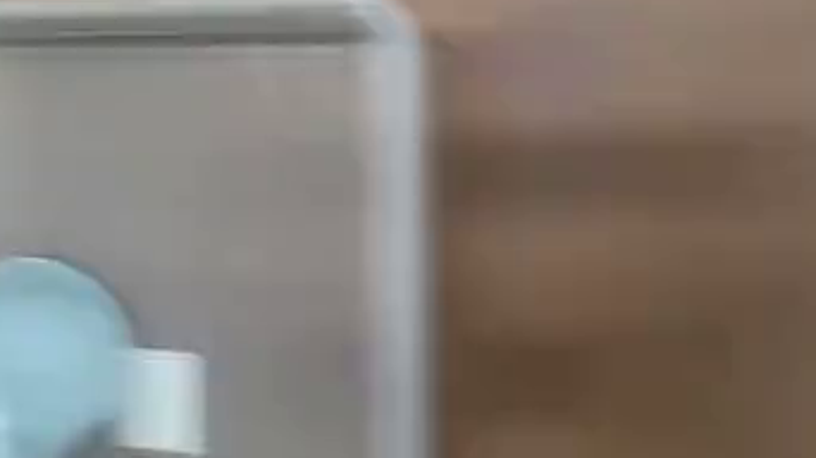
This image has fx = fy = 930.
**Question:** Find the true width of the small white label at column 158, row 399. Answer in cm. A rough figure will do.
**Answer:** roughly 4 centimetres

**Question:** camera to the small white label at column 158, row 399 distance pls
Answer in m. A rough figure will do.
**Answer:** roughly 0.39 metres

